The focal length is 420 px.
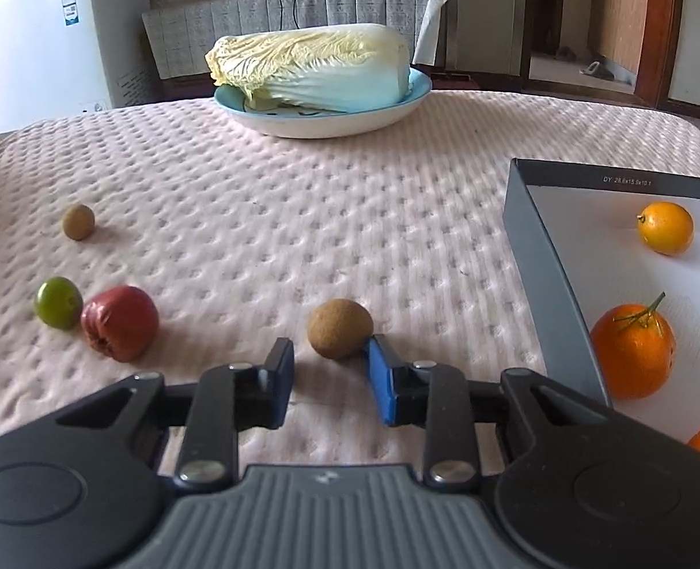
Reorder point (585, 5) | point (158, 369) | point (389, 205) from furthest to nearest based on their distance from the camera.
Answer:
point (585, 5)
point (389, 205)
point (158, 369)

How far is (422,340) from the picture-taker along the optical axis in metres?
0.182

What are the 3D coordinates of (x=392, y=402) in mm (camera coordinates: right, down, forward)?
(10, 28, 99)

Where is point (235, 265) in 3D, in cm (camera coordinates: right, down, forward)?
(-6.0, -1.0, 22.0)

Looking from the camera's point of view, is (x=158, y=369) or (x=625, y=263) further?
(x=625, y=263)

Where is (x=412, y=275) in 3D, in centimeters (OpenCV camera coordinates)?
(3.1, -0.4, 21.2)

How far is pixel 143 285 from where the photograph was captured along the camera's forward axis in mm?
209

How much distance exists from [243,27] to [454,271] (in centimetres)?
161.2

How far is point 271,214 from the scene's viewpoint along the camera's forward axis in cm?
25.7

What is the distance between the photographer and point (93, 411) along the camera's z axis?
0.071 meters

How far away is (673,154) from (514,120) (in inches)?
7.15

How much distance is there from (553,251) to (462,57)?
2.008 meters

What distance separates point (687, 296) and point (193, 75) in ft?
5.992

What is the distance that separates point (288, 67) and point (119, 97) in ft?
5.039

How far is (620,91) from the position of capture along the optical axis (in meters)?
2.070

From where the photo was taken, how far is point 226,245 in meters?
0.233

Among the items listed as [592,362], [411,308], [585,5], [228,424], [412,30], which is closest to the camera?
[228,424]

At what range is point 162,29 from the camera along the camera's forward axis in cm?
139.7

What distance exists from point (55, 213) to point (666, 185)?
427 mm

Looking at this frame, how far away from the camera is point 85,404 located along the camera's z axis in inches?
2.78

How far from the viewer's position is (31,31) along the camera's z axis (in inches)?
44.65

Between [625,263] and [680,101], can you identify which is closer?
[625,263]

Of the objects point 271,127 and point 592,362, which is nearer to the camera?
point 592,362
